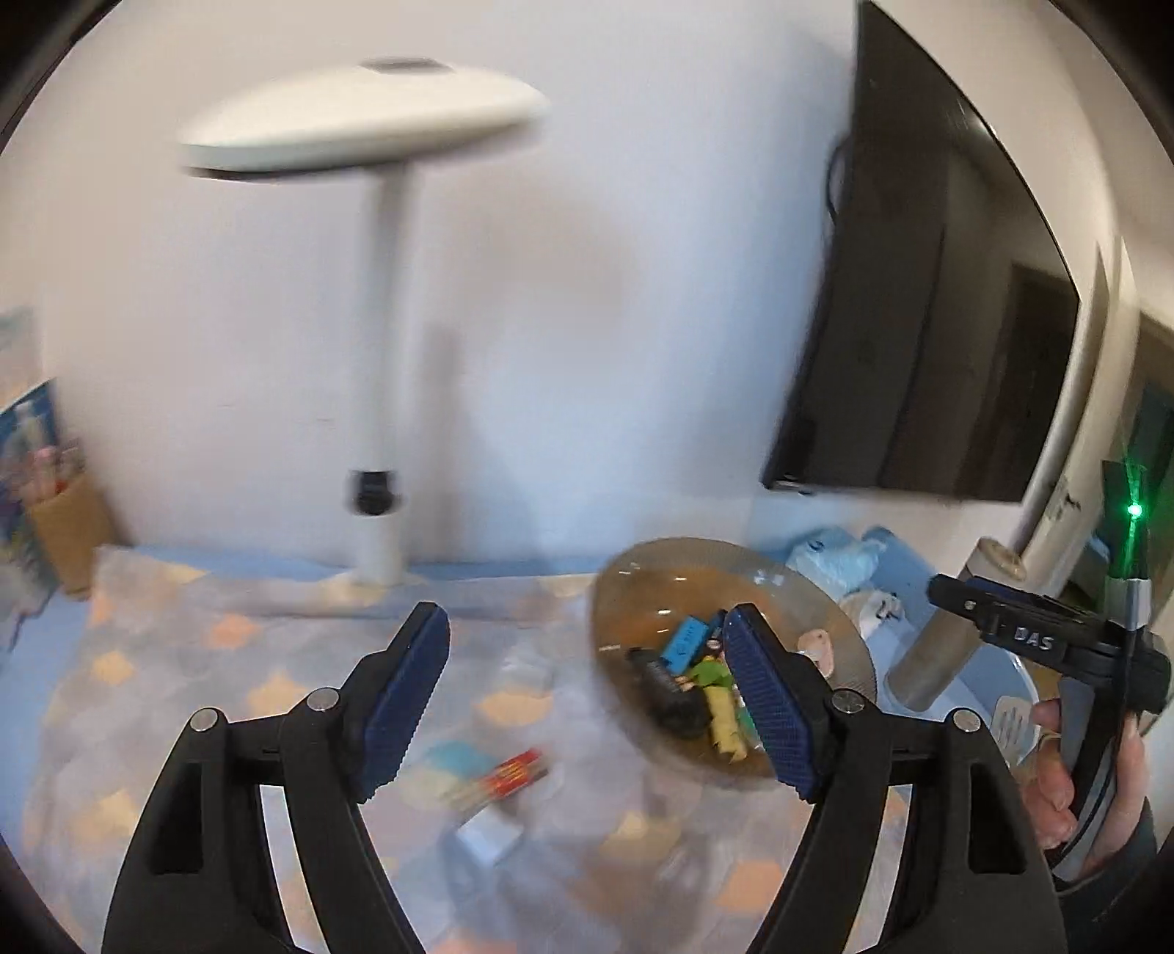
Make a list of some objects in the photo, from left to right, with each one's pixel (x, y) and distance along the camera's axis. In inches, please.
- white cube: [490, 834], 8.1 in
- red candy bar: [517, 773], 10.3 in
- brown plastic bowl: [640, 599], 16.3 in
- blue rectangular block: [677, 655], 15.1 in

